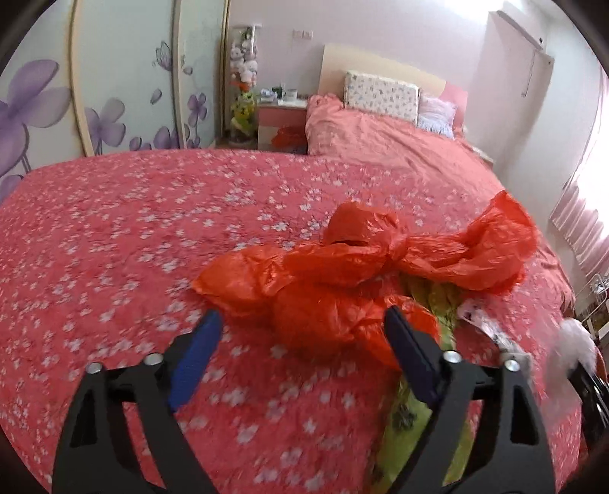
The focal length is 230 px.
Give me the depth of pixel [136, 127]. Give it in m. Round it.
Maybe 0.87 metres.
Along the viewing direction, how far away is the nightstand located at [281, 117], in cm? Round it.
Its depth is about 172 centimetres.
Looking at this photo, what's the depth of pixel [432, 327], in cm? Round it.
Depth: 12 centimetres.
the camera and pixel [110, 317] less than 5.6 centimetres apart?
No
